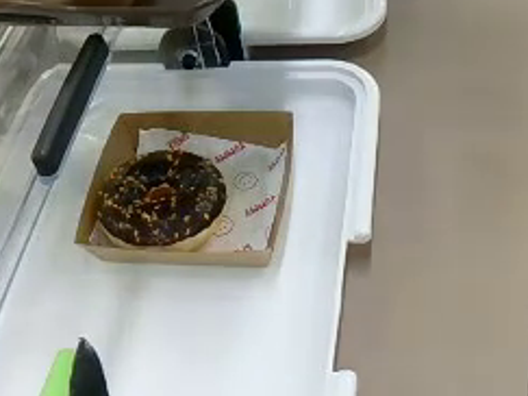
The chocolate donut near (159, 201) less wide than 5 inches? Yes.
